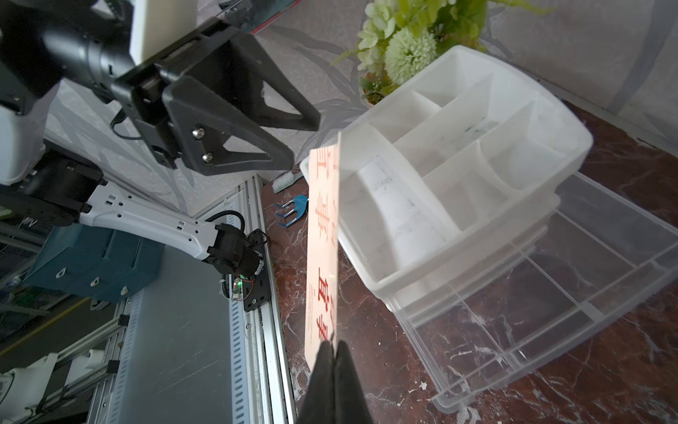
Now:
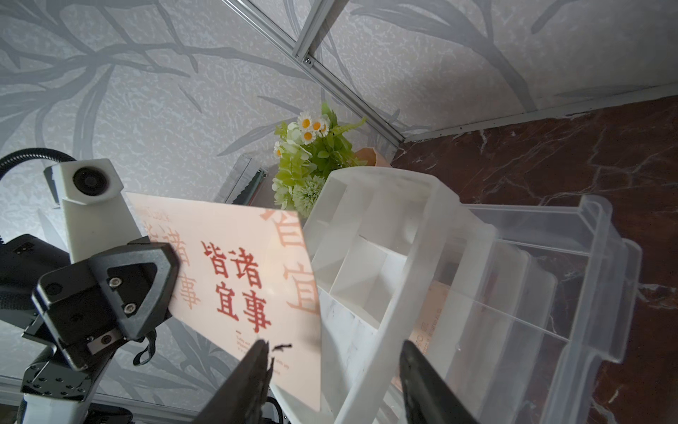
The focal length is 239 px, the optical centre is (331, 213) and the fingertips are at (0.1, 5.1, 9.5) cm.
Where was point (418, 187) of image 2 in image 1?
[563, 135]
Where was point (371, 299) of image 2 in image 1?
[443, 200]
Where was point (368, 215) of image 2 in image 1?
[497, 129]
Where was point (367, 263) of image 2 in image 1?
[461, 170]
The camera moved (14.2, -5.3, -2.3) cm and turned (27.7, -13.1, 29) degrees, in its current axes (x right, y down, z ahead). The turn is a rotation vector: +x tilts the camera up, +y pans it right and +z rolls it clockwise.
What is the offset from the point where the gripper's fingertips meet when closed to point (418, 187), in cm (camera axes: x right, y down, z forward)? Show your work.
Same point in image 1: (563, 135)
Lens distortion: small
Without the rotation = (563, 135) rotated by (-27.7, 13.1, -29) degrees = (591, 120)
Shift in x = 591 - 418 = 173 px
Pixels from centre = 591 - 331 = 260 px
Depth = (focal length × move right - pixels from centre × move ahead) / shift = (239 × 14.2 - 260 × (-2.3)) / 173 = (3393.8 - (-598)) / 173 = 3991.8 / 173 = 23.1 cm
Right of the camera ≈ 8.5 cm
Down from the camera ≈ -2.3 cm
From the fingertips = (right, down, depth) - fingertips = (8.5, -2.3, 23.1) - (0.1, 5.1, 9.5) = (8.4, -7.4, 13.6) cm
Between the fingers? no
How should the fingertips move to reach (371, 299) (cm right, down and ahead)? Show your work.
Same point in image 1: (443, 200)
Lens distortion: small
Without the rotation = (443, 200) rotated by (-27.7, 13.1, -29) degrees = (529, 242)
Shift in x = 529 - 371 = 158 px
Pixels from centre = 529 - 331 = 198 px
Depth = (focal length × move right - pixels from centre × move ahead) / shift = (239 × 14.2 - 198 × (-2.3)) / 158 = (3393.8 - (-455.4)) / 158 = 3849.2 / 158 = 24.4 cm
Right of the camera ≈ 4.1 cm
Down from the camera ≈ 8.2 cm
From the fingertips = (right, down, depth) - fingertips = (4.1, 8.2, 24.4) - (0.1, 5.1, 9.5) = (4.0, 3.1, 14.9) cm
Between the fingers? no
